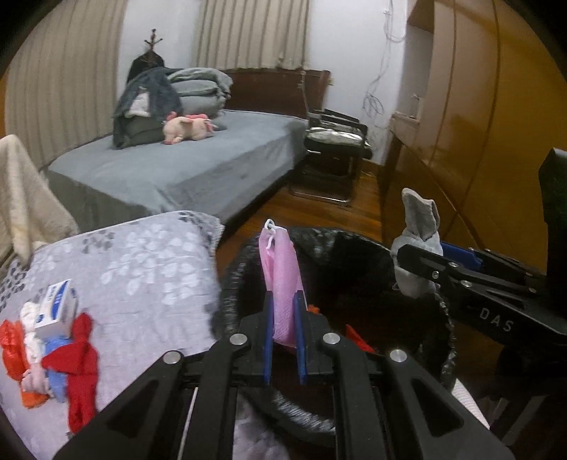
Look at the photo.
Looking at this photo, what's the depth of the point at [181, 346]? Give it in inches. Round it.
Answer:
8 inches.
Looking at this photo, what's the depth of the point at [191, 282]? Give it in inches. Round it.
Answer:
11 inches.
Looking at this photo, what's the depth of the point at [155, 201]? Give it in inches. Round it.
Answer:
22 inches.
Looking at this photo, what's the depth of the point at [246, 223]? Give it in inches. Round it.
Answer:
50 inches.
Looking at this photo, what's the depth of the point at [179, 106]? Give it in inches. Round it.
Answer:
41 inches.
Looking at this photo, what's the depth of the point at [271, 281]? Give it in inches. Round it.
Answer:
5 inches.
